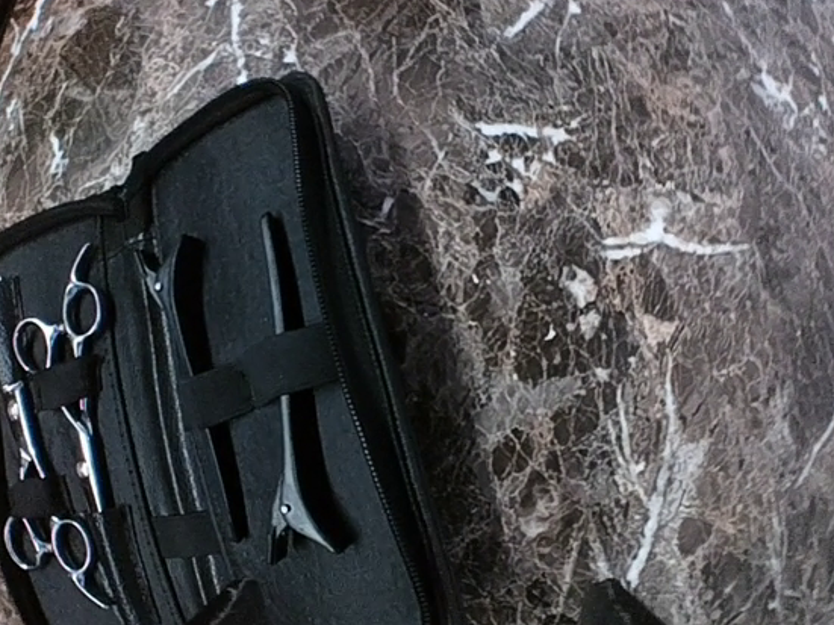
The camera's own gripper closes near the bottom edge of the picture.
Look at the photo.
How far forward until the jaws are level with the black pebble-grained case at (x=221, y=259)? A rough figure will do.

0.11 m

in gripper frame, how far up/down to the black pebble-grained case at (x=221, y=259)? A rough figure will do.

0.04 m up

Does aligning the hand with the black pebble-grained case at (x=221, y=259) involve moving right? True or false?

False

